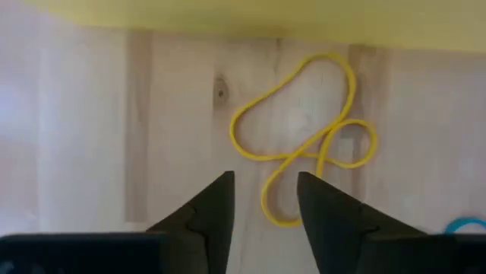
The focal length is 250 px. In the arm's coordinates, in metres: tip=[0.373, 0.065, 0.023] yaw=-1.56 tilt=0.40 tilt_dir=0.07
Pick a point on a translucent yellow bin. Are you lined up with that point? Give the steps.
Translucent yellow bin: at (424, 23)
Spot straight below the gripper: (266, 178)
Gap right in the picture ≈ 0.078 m
Gap up in the picture ≈ 0.076 m
Picture right, in the arm's axes = (cos(yaw), sin(yaw)) = (cos(-1.56), sin(-1.56)) = (0.011, -1.000)
Picture up, in the arm's axes = (-sin(yaw), cos(yaw)) = (1.000, 0.011)
Move = gap right * picture right + gap up * picture up = 0.078 * (0.011, -1.000) + 0.076 * (1.000, 0.011) = (0.077, -0.077) m
New position = tip + move = (0.373, 0.065) + (0.077, -0.077) = (0.450, -0.012) m
Distance to move = sqrt(0.077^2 + (-0.077)^2) = 0.109 m
Lined up (within 0.02 m)? 0.109 >= 0.02, so no
